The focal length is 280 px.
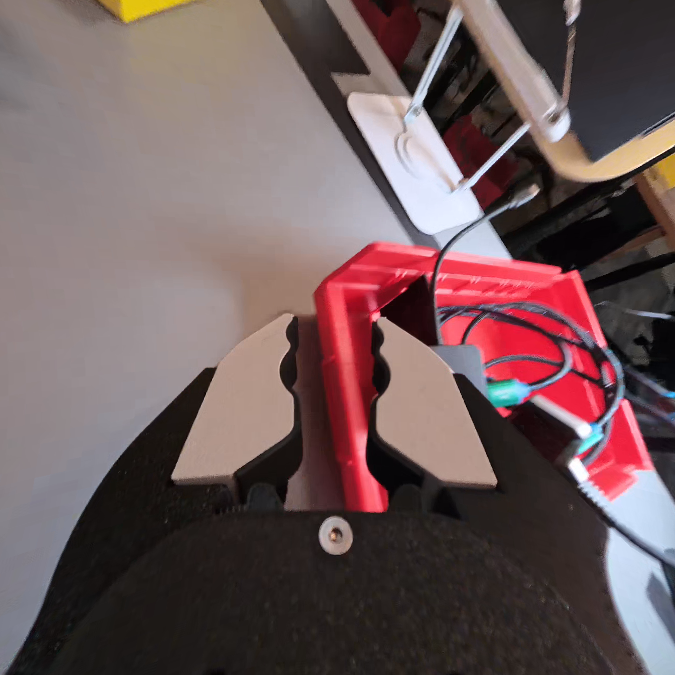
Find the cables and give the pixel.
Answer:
[567, 357]

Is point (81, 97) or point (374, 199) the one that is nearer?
point (81, 97)

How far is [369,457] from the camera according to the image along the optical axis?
0.253ft

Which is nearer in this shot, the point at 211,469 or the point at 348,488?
the point at 211,469

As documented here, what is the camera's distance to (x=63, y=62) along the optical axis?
0.771 feet

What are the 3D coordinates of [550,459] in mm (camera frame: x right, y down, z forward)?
(155, 89, 207)

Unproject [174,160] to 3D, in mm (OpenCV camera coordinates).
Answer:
(-147, -159, 255)

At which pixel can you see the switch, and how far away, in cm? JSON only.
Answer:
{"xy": [464, 358], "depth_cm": 20.2}

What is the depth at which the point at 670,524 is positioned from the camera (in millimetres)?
437

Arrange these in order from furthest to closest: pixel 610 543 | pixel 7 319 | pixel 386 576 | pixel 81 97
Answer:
pixel 610 543 → pixel 81 97 → pixel 7 319 → pixel 386 576

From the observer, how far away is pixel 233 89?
1.012ft

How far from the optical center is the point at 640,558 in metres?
0.377

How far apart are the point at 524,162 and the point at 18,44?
2989 mm

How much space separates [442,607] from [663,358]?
2.237 meters

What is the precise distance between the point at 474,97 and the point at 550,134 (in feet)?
5.806

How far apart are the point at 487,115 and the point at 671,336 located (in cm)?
206.3

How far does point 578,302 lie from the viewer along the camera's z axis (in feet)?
1.035

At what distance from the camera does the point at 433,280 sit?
0.222 meters

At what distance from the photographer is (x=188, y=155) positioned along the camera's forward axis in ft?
0.862
